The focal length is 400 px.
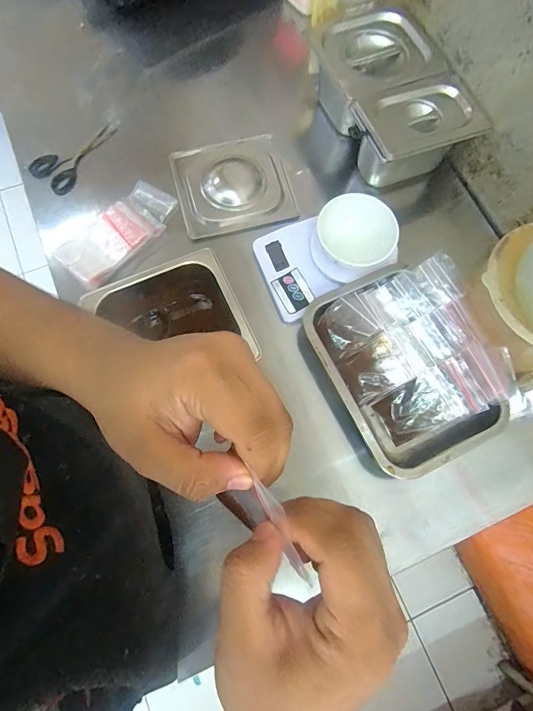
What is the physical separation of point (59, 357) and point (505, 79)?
2.085 ft

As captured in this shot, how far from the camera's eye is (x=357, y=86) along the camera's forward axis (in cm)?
60.6

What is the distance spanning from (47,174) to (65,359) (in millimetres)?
544

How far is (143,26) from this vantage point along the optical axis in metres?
0.789

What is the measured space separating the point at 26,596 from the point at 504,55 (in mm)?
734

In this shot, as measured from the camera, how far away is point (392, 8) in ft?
2.072

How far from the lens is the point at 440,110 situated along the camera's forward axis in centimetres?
56.6

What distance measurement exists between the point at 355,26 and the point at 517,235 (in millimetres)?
428

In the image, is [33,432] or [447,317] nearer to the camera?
[33,432]

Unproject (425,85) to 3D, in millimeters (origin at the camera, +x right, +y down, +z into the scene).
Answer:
(231, -391, 581)

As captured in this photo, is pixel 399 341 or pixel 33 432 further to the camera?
pixel 399 341

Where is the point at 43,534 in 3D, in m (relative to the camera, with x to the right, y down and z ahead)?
(-0.139, 0.112, 0.250)

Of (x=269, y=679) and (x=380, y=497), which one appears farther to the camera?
(x=380, y=497)

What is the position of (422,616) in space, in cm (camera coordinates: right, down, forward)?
(47.0, 78.4, 120.3)

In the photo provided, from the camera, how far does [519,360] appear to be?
0.514 metres

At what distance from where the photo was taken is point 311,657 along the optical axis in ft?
0.546

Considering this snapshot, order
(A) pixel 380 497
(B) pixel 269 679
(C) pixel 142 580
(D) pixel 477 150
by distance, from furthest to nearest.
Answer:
(D) pixel 477 150, (A) pixel 380 497, (C) pixel 142 580, (B) pixel 269 679

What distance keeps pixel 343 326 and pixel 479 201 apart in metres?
0.328

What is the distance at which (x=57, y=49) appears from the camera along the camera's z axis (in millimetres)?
804

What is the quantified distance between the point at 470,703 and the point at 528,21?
4.839 feet

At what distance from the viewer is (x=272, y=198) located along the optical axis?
625 mm

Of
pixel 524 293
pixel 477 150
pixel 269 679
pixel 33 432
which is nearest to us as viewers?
pixel 269 679

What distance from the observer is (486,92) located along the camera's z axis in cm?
55.1
